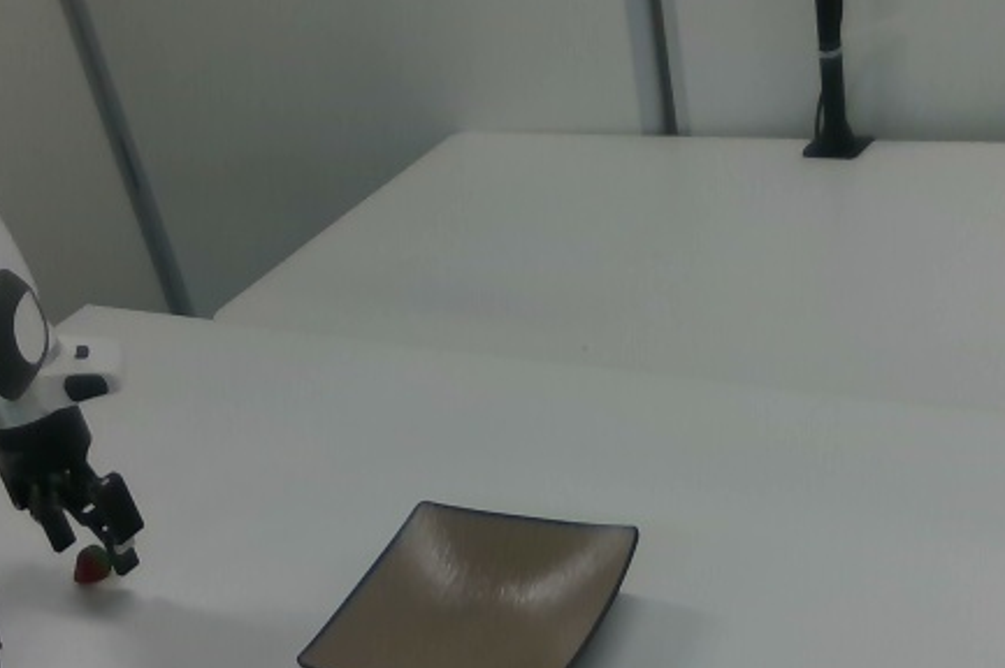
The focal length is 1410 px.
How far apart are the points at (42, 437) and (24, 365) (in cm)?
13.5
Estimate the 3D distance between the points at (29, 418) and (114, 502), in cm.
10.3
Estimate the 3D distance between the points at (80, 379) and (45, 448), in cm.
7.1
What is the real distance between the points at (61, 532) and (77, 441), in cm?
14.0
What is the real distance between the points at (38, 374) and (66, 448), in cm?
7.8
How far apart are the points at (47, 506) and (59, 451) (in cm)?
11.9
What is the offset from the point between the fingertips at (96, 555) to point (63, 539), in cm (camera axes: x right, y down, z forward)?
-3.6, -1.3, 1.9
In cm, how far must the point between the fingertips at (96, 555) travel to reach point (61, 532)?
4.4
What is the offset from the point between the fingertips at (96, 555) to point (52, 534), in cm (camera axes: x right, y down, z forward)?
-4.2, -1.8, 0.7
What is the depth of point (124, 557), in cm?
123.2
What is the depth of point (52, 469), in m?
1.179
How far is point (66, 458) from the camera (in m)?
1.182
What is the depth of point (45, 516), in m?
1.273
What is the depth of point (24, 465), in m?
1.172
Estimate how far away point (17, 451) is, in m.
1.164
